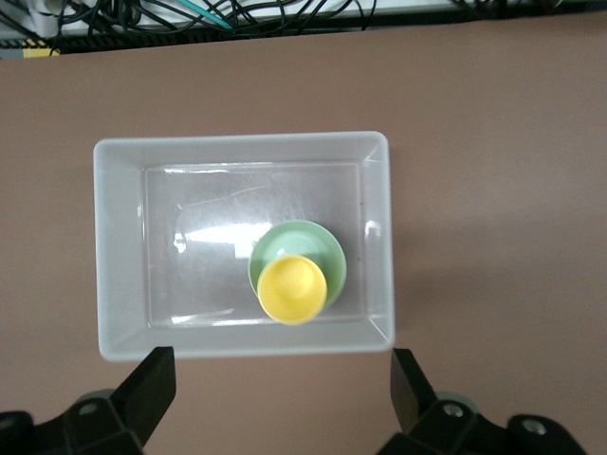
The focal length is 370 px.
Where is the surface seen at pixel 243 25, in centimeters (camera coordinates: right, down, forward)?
(-8.7, -28.5, 50.4)

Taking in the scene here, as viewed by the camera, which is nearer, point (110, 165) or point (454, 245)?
point (110, 165)

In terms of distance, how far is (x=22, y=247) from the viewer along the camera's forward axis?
0.492 metres

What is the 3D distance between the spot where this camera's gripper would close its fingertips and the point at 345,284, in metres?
0.342

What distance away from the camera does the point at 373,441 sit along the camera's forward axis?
49.8 cm

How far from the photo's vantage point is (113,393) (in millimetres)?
117

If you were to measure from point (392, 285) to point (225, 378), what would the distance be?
10.41 inches

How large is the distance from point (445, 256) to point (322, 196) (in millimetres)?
187

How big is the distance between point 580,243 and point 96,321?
2.210ft

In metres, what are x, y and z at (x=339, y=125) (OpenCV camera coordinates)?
(0.044, -0.145, 0.501)

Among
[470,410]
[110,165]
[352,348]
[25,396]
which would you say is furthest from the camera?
[25,396]

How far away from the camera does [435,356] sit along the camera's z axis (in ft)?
1.643

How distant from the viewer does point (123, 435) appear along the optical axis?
0.285 feet

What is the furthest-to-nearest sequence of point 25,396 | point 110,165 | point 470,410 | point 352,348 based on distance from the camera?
point 25,396 → point 110,165 → point 352,348 → point 470,410

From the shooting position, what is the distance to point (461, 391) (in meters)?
0.501

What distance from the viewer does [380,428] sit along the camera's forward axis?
1.635 ft

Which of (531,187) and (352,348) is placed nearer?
(352,348)

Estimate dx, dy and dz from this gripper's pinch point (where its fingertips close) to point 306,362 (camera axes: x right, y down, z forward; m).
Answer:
(0.011, 0.116, 0.334)

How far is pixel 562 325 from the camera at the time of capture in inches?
19.84

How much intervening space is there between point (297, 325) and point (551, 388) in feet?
1.189

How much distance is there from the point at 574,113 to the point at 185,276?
0.582m

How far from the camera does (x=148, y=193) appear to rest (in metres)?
0.495

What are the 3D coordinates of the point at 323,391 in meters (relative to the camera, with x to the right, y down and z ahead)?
(0.024, 0.217, 0.498)

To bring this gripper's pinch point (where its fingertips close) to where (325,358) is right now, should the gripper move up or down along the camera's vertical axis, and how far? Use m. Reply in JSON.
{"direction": "down", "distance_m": 0.111}

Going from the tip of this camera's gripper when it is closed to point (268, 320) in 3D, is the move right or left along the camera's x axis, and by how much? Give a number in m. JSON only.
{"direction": "left", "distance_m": 0.041}

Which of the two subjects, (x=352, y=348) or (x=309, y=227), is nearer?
(x=352, y=348)

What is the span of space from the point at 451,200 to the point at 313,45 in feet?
0.935
